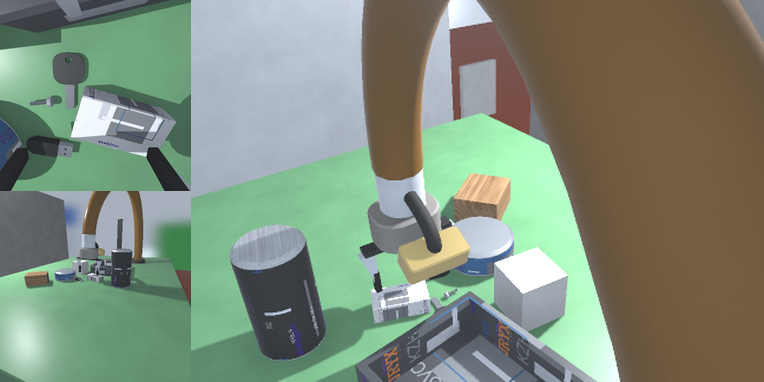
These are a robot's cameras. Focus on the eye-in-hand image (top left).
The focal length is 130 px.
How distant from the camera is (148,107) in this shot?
89mm

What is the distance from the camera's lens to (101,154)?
0.117 meters

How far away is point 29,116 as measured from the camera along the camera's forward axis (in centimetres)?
10.1

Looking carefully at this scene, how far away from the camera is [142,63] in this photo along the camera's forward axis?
0.088m

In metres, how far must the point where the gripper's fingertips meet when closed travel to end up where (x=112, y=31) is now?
0.077

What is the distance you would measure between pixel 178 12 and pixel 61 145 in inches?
4.78

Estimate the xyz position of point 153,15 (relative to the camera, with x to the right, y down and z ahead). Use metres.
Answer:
(0.035, -0.048, 0.078)

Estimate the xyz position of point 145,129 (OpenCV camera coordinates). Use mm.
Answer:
(32, 22, 82)

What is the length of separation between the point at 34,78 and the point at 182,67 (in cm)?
10.3

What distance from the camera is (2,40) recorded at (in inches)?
3.17

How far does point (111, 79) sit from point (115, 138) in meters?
0.040

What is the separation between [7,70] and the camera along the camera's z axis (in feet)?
0.287

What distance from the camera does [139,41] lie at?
8.3 cm

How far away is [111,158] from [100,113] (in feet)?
0.208

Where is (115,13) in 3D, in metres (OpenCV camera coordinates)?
(0.011, -0.048, 0.075)

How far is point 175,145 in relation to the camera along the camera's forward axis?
0.114 metres

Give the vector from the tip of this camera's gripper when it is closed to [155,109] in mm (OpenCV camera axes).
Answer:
(46, -26, 11)

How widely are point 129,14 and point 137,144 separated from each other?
82mm

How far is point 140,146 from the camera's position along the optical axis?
0.087 metres

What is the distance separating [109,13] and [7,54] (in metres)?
0.071
